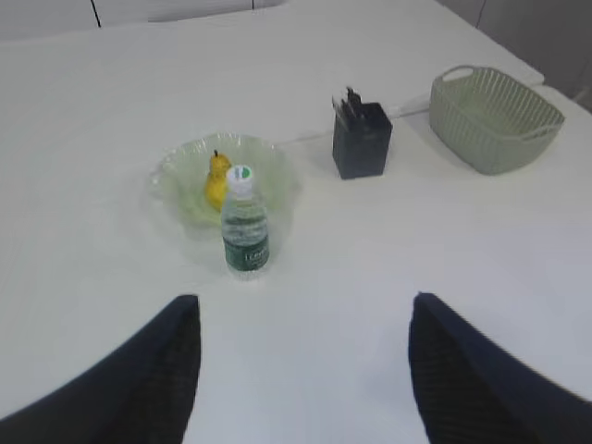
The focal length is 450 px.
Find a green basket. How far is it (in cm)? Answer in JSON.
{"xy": [490, 99], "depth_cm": 87.1}
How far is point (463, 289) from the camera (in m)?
0.623
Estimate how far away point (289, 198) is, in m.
0.746
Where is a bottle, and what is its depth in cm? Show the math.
Position in the image: (243, 216)
Opposite edges: (222, 223), (266, 220)
Size in the image = √((266 − 222)² + (223 − 220)²) = 44 px
Actual size ≈ 5.5 cm
Distance from the camera = focal length × actual size ÷ size in the image = 450 × 5.5 ÷ 44 = 56.2 cm
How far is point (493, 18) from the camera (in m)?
1.515
